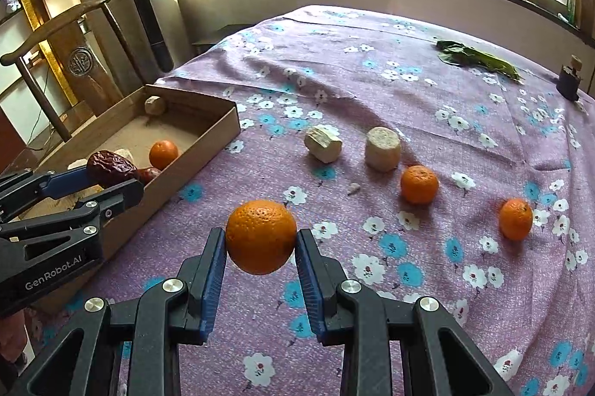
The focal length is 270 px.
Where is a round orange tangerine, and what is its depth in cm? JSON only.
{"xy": [261, 237], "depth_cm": 10.9}
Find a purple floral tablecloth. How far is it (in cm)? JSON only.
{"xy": [349, 111], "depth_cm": 29.3}
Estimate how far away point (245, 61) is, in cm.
45.9
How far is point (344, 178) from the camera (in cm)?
23.9
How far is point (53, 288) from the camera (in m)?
0.09
